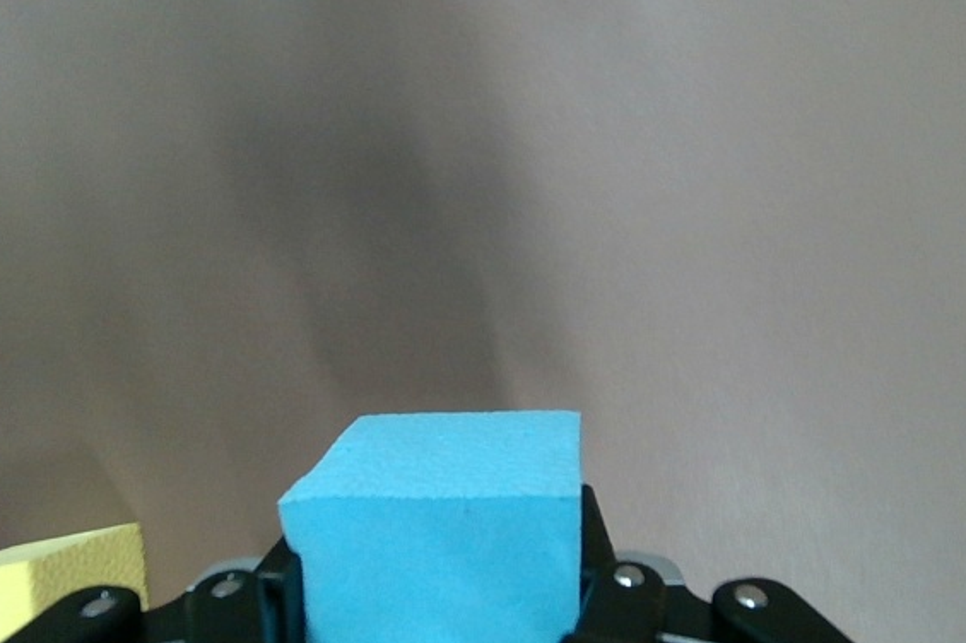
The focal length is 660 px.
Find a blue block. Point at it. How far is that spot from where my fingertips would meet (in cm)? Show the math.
Where the fingertips would meet: pixel (454, 515), depth ≈ 16.4 cm
Blue block: pixel (435, 524), depth ≈ 11.3 cm
Ahead = object depth - fingertip depth = 11.3 - 16.4 = -5.1 cm
Right of the fingertips ≈ 0.0 cm
Down from the fingertips ≈ -1.7 cm
Straight-line distance = sqrt(ahead^2 + right^2 + down^2) = sqrt((-5.1)^2 + 0.0^2 + (-1.7)^2) = 5.4 cm
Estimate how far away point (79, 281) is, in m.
0.314
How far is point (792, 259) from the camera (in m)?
0.270
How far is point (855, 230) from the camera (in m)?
0.269
